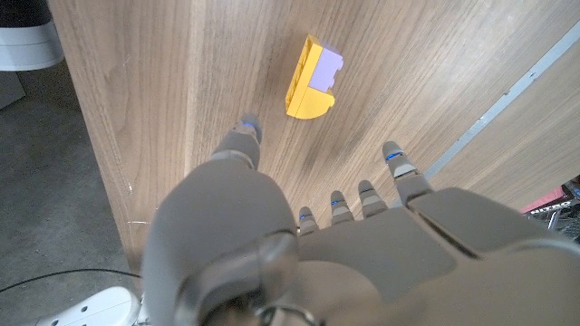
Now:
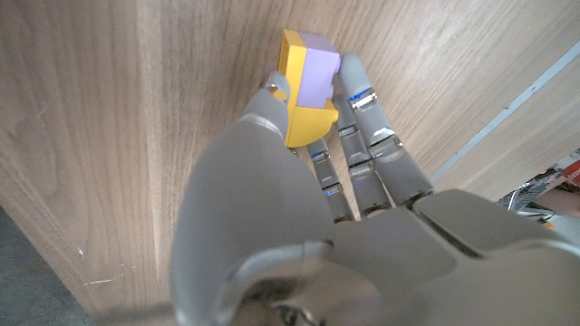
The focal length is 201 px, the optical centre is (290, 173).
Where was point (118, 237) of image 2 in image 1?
[157, 179]
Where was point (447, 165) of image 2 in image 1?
[450, 152]
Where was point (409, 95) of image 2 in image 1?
[399, 71]
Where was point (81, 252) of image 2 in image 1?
[130, 188]
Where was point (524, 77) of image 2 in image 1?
[518, 62]
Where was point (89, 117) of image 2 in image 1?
[153, 68]
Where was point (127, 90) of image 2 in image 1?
[179, 49]
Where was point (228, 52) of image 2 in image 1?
[249, 24]
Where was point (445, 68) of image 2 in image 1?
[431, 47]
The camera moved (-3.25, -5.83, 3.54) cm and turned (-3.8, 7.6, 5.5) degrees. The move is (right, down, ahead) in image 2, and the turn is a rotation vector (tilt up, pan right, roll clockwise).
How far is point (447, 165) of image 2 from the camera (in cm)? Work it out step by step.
In image 1: (450, 152)
Lens distortion: small
With the camera's turn undone = (450, 152) rotated by (3.8, -7.6, -5.5) degrees = (409, 128)
Disparity in x = 409 − 447 = -38 px
Pixels from centre = 409 − 290 = 119 px
Depth = (focal length × move right − pixels from centre × move ahead) / disparity = (201 × (-3.25) − 119 × 3.54) / (-38) = (-653.25 − 421.26) / (-38) = -1074.51 / (-38) = 28.3 cm
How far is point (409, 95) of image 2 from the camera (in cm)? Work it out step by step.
In image 1: (399, 71)
Lens distortion: small, but non-square pixels can throw off triangulation
Depth by eye ≈ 18.7 cm
